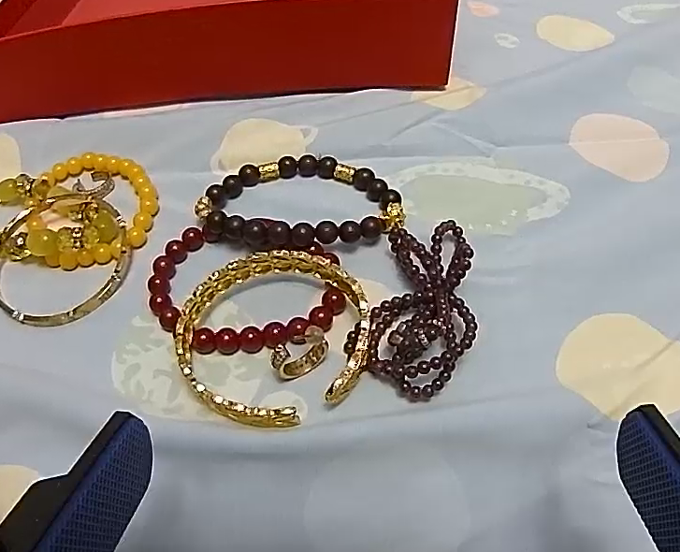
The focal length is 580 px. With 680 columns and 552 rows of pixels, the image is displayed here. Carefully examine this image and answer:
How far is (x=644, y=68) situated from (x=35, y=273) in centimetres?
31.0

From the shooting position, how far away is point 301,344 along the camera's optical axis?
0.588ft

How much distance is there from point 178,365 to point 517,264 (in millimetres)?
118

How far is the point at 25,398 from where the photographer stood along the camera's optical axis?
169 mm

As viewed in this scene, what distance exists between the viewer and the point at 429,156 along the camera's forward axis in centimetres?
22.8

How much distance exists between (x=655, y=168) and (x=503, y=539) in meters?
0.170

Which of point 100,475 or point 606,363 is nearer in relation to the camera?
point 100,475

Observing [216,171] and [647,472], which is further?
[216,171]

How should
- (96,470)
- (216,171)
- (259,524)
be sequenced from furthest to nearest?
(216,171), (259,524), (96,470)

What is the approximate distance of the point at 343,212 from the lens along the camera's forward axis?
0.699 feet

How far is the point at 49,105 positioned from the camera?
10.04 inches

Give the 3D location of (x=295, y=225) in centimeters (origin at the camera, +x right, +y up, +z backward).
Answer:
(-1.5, 1.7, -19.3)

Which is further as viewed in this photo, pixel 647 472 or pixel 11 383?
pixel 11 383

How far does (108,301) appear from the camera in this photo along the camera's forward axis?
0.634 ft

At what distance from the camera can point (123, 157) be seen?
233 millimetres

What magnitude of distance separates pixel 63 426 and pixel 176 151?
4.93 inches

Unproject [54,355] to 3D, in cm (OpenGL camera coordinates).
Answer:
(-9.8, -2.8, -18.0)

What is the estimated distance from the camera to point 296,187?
223 millimetres

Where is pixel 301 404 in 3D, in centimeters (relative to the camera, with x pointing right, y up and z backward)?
(-1.1, -3.7, -16.6)

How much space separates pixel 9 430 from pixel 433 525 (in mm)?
134

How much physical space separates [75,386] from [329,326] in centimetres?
8.6

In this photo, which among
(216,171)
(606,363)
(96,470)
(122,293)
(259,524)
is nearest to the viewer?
(96,470)

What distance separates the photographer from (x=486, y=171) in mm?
222
